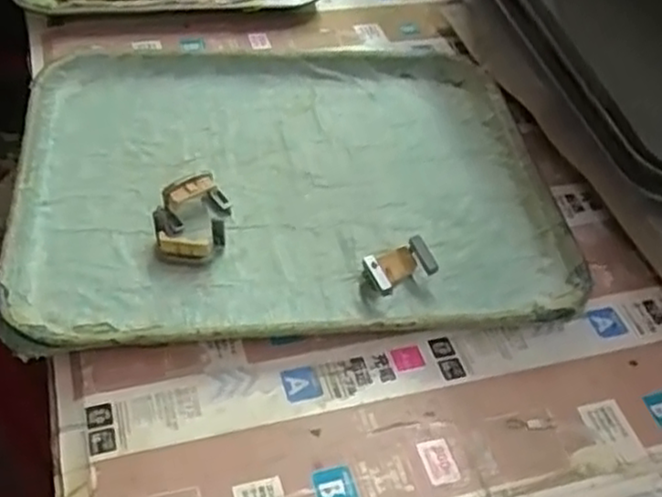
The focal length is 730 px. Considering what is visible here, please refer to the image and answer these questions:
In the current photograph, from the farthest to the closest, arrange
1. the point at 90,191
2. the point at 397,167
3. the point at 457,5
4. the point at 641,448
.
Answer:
the point at 457,5
the point at 397,167
the point at 90,191
the point at 641,448

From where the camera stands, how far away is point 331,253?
453mm

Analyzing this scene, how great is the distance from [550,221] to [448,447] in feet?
0.574

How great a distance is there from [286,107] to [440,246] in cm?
16.1

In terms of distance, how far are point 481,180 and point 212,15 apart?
0.269 metres

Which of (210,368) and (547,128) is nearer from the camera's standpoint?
(210,368)

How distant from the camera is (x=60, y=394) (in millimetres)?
379

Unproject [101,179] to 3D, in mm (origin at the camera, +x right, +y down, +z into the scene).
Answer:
(-150, -45, 472)

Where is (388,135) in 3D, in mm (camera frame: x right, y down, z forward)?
(41, -82, 532)

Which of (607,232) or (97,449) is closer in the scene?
(97,449)

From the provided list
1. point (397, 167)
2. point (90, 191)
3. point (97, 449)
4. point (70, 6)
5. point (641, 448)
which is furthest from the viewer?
point (70, 6)

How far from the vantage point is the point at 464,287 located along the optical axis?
17.55 inches

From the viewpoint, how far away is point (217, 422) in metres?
0.373

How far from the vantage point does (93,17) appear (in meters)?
0.581

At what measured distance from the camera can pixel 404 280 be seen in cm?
44.5

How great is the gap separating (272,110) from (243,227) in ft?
0.388

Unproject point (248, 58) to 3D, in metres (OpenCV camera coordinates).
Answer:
(-0.063, -0.146, 0.559)

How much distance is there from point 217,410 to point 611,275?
10.34 inches

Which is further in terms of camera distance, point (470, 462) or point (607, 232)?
point (607, 232)

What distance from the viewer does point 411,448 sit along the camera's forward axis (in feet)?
1.233

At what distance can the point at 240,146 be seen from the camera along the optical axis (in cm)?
51.0

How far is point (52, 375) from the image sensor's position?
1.257 feet
